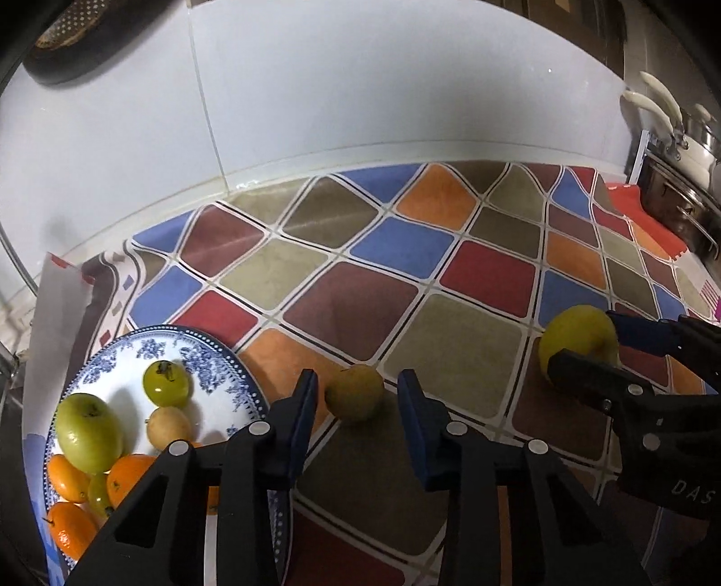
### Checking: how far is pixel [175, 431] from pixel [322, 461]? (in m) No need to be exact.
0.08 metres

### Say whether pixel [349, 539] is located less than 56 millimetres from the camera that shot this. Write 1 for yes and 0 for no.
0

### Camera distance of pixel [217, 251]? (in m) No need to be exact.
0.23 metres

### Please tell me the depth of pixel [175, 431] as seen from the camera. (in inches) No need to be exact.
4 inches

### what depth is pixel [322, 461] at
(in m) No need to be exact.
0.11 metres

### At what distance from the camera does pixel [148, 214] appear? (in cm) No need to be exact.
22 centimetres

